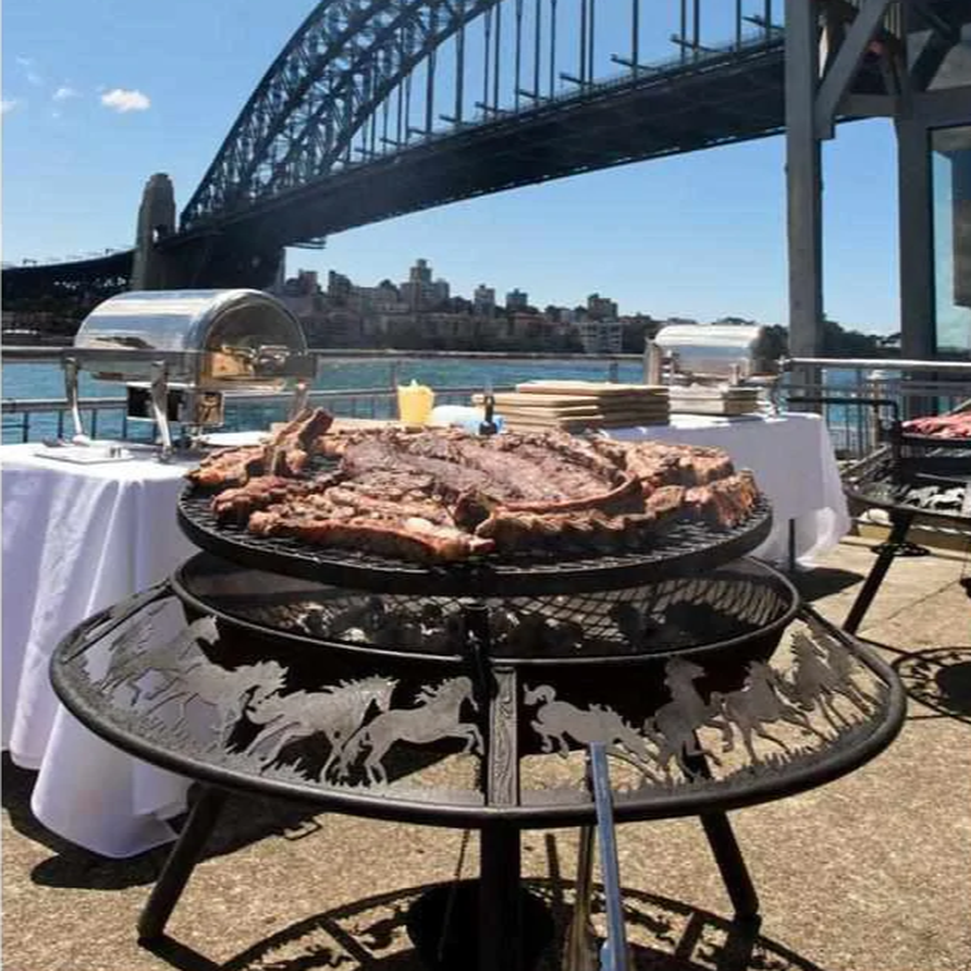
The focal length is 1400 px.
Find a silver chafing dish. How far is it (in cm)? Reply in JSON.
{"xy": [188, 354], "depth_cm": 266.5}
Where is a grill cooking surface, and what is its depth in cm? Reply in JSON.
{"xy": [509, 618], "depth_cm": 182.4}
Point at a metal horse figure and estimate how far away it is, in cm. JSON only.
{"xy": [317, 716], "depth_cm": 152.6}
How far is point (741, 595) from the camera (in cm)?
193.9
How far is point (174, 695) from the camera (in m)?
1.59
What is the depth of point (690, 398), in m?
3.92
